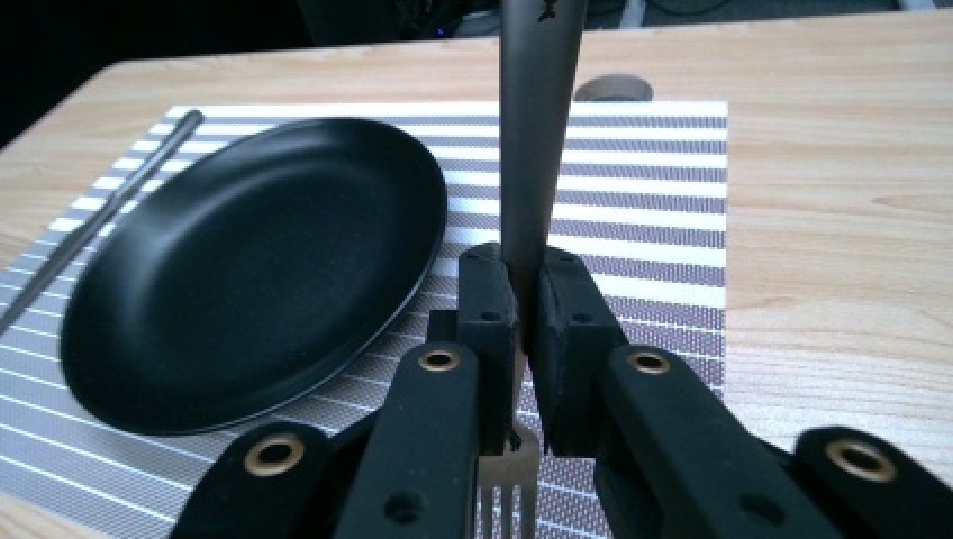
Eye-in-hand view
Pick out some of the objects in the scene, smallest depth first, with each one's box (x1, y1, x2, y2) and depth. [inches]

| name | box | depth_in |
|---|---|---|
| striped placemat | [0, 103, 728, 537] | 10.1 |
| black plate | [61, 119, 447, 436] | 10.6 |

